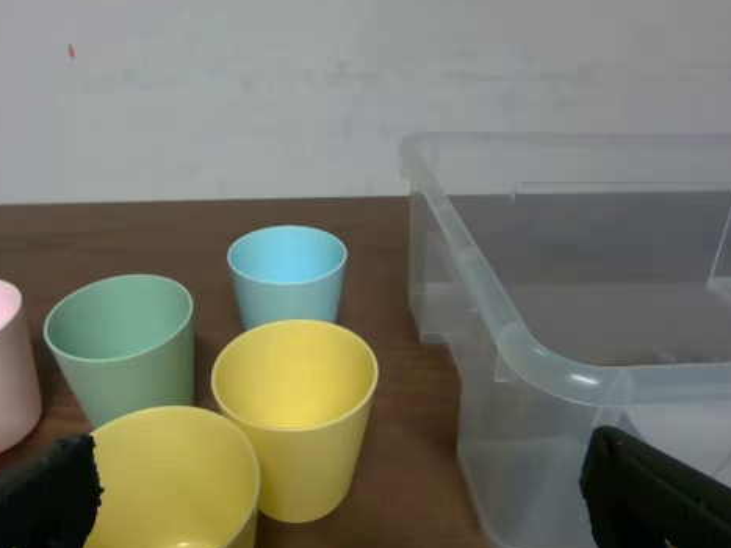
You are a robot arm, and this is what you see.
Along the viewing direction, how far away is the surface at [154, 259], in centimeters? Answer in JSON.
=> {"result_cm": 47.5}
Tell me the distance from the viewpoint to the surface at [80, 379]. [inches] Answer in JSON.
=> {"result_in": 9.5}
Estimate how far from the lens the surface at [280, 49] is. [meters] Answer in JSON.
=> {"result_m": 0.520}
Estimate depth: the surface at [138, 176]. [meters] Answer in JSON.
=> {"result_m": 0.570}
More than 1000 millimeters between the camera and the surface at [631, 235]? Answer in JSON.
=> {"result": false}
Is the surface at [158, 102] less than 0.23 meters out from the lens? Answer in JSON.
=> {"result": false}
